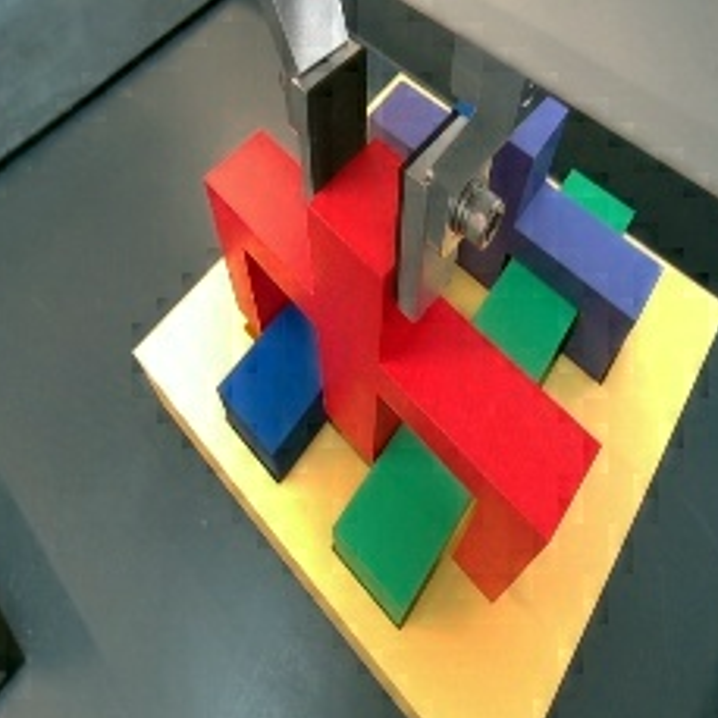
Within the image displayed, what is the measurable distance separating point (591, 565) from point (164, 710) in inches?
8.32

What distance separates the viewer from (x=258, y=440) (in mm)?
212

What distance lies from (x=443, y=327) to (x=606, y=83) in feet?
0.342

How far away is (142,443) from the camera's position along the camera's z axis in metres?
0.295

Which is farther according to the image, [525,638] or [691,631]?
[691,631]

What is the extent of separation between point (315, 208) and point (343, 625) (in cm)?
14.5

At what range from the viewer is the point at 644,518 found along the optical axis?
28.0 centimetres

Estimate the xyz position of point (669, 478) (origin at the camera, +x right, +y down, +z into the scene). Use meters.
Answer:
(0.182, 0.052, 0.289)

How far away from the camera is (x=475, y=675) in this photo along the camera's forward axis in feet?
0.659

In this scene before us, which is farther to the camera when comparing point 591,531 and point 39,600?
point 39,600

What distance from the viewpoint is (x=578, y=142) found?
35.7cm

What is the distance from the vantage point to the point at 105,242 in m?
0.352

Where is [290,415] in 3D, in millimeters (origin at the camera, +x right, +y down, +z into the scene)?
(-30, 18, 214)

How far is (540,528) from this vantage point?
0.143 m

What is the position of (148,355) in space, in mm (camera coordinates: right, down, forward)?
(-111, -1, 255)

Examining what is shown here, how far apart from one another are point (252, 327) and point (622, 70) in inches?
8.46

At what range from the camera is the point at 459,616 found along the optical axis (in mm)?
209

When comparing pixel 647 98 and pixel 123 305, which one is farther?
pixel 123 305

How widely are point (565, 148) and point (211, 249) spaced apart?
270mm

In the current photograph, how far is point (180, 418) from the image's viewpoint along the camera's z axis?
0.263m

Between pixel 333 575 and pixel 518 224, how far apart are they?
0.493 feet

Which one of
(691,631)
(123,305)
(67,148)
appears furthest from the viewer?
(67,148)

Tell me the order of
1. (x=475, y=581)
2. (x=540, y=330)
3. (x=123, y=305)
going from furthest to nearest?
(x=123, y=305) > (x=540, y=330) > (x=475, y=581)
